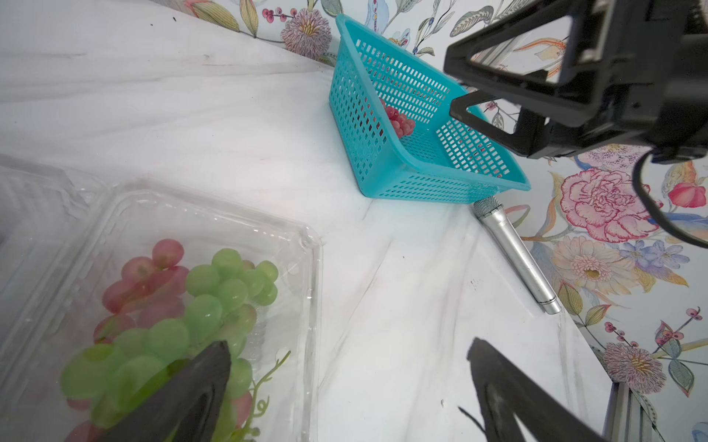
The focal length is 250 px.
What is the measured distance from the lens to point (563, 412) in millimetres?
62

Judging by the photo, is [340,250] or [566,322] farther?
[566,322]

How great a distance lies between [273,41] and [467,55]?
39.2 centimetres

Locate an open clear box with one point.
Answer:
(306, 244)

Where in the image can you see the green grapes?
[211, 301]

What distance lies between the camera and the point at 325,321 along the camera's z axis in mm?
230

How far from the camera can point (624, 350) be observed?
1.668ft

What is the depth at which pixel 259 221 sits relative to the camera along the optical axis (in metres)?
0.24

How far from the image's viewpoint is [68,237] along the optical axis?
164mm

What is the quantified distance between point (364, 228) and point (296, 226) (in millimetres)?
93

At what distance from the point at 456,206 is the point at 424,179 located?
220 mm

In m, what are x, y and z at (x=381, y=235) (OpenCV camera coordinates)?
(0.041, 0.025, 0.327)

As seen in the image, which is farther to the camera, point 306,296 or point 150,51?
point 150,51

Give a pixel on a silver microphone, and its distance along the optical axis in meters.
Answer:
(513, 253), 0.465 meters

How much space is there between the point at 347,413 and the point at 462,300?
8.80 inches

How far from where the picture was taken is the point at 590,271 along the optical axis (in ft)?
1.76

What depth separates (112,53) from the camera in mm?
247

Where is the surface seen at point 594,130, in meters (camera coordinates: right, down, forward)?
(0.137, -0.045, 0.139)

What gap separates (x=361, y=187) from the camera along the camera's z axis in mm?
340

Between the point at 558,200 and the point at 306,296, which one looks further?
the point at 558,200
